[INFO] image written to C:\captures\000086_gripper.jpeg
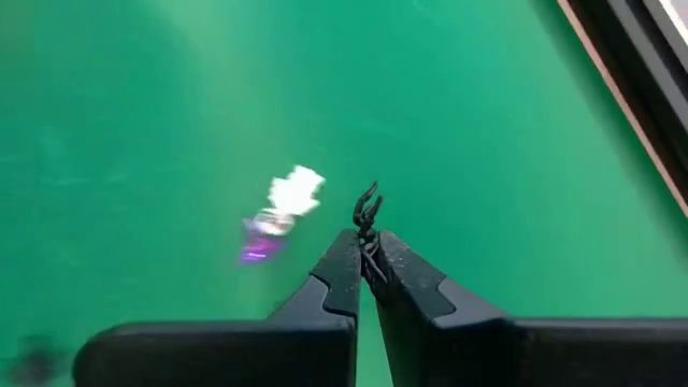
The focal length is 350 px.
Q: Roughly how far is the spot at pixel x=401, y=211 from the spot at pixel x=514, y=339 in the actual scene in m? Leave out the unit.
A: 0.136
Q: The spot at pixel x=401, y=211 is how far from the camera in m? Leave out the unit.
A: 0.171
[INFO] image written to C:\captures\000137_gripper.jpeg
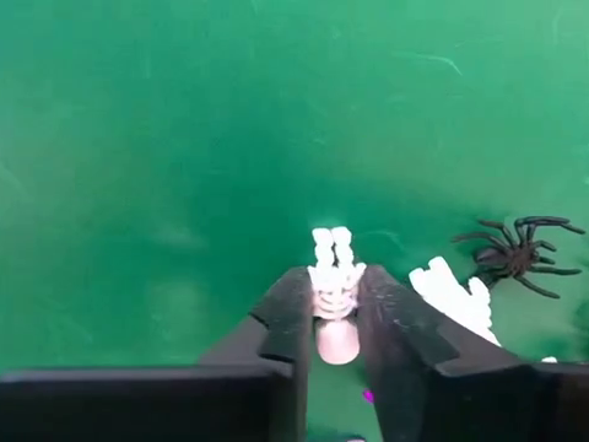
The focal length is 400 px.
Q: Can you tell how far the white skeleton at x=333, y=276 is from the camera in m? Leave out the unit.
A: 0.102
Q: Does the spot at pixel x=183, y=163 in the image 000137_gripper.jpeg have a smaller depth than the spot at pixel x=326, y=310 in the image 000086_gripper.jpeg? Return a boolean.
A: False
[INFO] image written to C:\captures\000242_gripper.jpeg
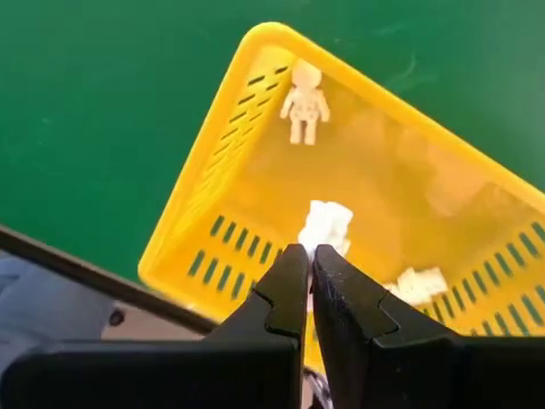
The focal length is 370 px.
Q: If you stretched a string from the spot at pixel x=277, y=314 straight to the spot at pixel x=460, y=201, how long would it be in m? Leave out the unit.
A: 0.132
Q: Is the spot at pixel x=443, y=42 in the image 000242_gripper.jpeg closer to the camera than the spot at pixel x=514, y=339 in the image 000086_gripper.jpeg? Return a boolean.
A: False
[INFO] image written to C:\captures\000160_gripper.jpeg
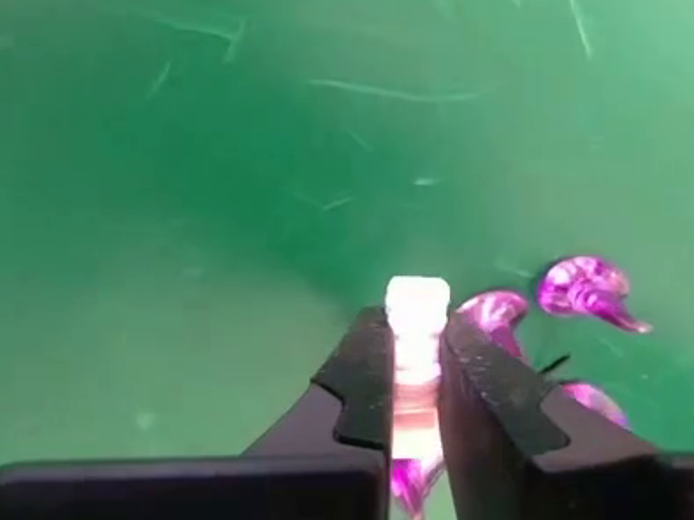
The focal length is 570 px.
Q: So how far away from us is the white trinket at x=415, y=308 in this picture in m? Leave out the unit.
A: 0.106
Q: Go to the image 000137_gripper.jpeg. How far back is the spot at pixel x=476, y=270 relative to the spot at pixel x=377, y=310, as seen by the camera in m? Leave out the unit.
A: 0.027
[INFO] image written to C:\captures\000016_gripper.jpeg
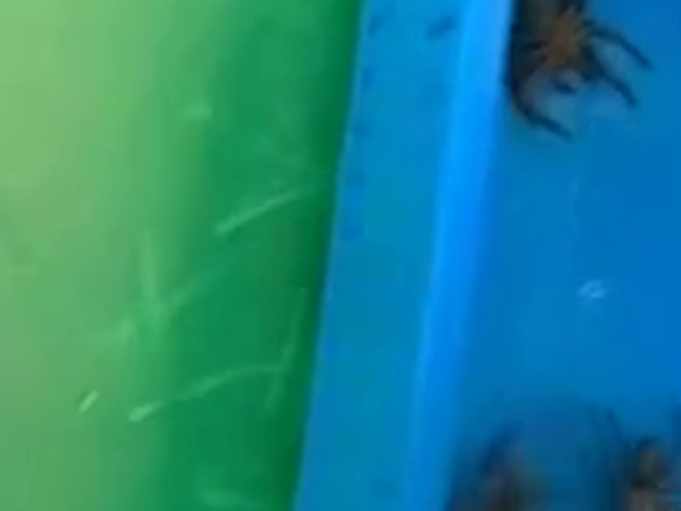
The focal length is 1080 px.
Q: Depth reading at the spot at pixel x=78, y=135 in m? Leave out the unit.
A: 0.142
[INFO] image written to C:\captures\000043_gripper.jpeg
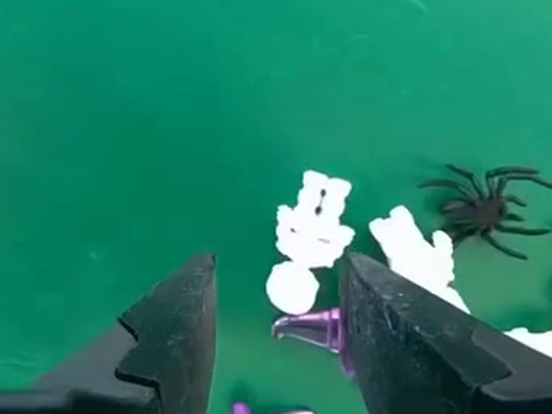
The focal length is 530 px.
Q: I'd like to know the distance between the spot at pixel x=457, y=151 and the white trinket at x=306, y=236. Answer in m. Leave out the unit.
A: 0.046
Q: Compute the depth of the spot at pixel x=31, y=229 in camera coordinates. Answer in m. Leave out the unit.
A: 0.128
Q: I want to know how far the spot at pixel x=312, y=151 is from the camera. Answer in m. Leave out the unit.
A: 0.136
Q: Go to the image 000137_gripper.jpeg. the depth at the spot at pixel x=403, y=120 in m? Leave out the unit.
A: 0.102
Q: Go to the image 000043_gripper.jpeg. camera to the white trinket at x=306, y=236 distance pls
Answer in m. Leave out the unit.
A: 0.136
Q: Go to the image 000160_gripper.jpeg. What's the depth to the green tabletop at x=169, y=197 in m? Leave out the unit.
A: 0.110
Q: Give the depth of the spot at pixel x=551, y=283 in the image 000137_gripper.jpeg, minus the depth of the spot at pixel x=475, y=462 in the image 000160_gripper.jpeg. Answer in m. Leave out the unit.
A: 0.036
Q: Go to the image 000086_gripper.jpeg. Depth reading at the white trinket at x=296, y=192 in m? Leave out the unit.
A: 0.172
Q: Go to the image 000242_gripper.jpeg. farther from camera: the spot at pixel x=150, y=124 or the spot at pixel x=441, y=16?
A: spot at pixel x=150, y=124
